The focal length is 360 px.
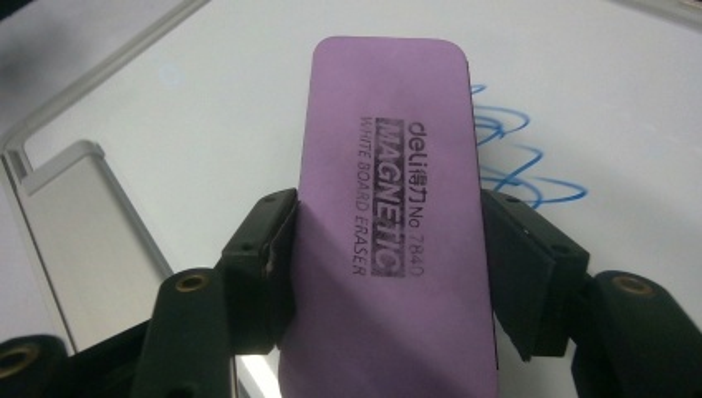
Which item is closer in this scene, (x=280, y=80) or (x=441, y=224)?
(x=441, y=224)

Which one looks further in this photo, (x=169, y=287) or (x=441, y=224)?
(x=441, y=224)

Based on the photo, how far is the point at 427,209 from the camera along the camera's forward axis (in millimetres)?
90

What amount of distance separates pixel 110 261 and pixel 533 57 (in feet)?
0.721

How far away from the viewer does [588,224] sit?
0.422ft

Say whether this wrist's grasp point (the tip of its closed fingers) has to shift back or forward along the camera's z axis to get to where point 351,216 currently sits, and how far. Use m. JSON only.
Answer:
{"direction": "back", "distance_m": 0.022}

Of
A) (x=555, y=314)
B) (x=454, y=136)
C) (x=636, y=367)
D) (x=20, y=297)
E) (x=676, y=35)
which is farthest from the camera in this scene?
(x=20, y=297)

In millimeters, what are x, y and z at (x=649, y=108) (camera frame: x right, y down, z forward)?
(119, -36, 142)

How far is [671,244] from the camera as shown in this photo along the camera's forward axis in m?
0.120

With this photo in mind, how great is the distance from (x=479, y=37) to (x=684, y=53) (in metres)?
0.082

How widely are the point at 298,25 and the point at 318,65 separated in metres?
0.125

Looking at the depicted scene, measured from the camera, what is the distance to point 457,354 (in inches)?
3.09

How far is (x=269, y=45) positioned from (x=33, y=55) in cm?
21.3

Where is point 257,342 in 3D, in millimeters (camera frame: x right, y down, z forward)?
(-19, 30, 75)

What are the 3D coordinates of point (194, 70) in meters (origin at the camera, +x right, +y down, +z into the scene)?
(-0.095, -0.078, 0.219)

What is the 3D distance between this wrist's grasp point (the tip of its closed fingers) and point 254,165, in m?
0.088

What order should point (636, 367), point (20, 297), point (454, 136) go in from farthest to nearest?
point (20, 297), point (454, 136), point (636, 367)

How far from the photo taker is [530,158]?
14.4cm

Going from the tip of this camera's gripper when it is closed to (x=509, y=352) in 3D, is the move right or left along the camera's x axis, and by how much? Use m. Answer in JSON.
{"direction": "right", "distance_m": 0.040}

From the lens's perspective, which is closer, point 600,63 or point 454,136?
point 454,136

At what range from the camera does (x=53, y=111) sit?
23.4 centimetres

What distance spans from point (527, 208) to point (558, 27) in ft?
0.427

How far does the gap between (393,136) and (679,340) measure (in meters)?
0.068

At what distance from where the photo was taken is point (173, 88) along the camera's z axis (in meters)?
0.216

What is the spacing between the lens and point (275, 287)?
0.075 meters

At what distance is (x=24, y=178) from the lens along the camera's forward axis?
0.683 feet

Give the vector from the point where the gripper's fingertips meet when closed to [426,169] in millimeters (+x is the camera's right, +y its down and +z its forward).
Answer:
(11, -14, -19)
